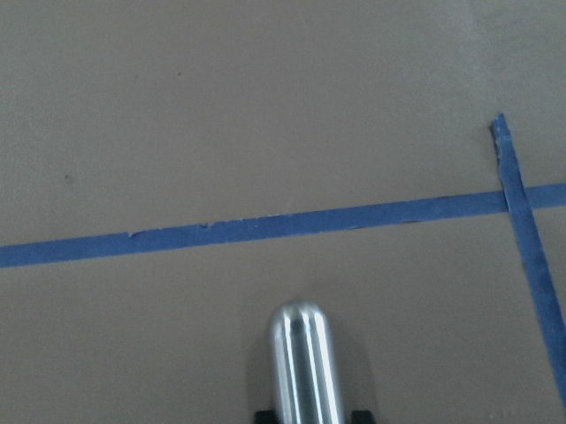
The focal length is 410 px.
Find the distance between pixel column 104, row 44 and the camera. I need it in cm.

20.7 cm.

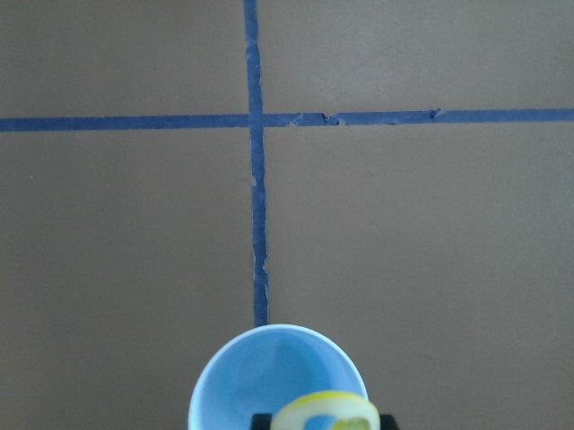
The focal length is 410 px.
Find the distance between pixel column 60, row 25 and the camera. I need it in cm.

29.5 cm.

